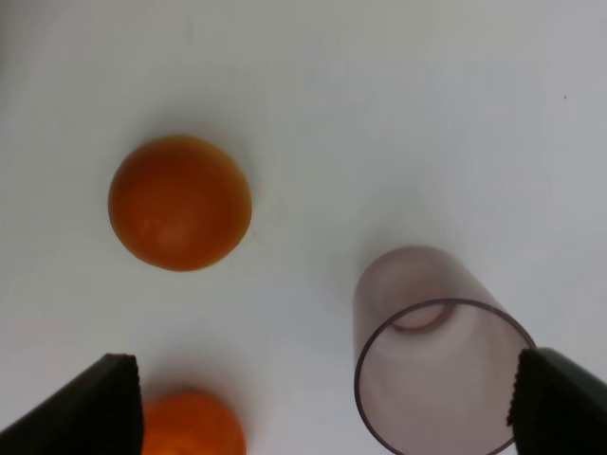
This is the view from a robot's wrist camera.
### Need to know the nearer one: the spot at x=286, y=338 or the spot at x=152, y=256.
The spot at x=152, y=256.

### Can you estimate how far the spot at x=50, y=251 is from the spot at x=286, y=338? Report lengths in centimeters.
Approx. 13.6 centimetres.

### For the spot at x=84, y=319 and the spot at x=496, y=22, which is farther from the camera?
The spot at x=84, y=319.

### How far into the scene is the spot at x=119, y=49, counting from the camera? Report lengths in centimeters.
Approx. 28.7 centimetres.

